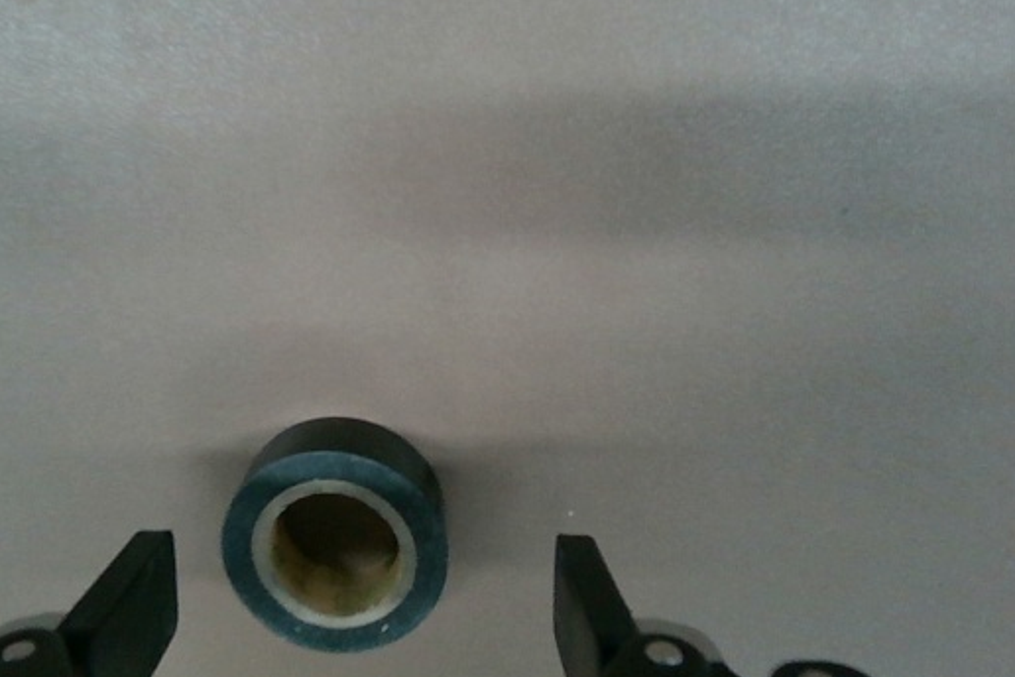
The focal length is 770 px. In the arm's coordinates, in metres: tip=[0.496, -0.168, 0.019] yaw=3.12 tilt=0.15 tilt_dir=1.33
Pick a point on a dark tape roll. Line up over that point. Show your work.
Dark tape roll: pixel (333, 532)
Where the gripper would land: (373, 532)
Gap right in the picture ≈ -0.010 m
Gap up in the picture ≈ 0.000 m
Picture right, in the arm's axes = (cos(yaw), sin(yaw)) = (cos(3.12), sin(3.12)) = (-1.000, 0.022)
Picture up, in the arm's axes = (-sin(yaw), cos(yaw)) = (-0.022, -1.000)
Move = gap right × picture right + gap up × picture up = -0.010 × (-1.000, 0.022) + 0.000 × (-0.022, -1.000) = (0.010, 0.000) m
Goal = tip + move = (0.496, -0.168) + (0.010, 0.000) = (0.506, -0.168) m
Length of the move = √(0.010² + 0.000²) = 0.010 m
Lined up to begin with (within 0.02 m)? 0.010 < 0.02, so yes
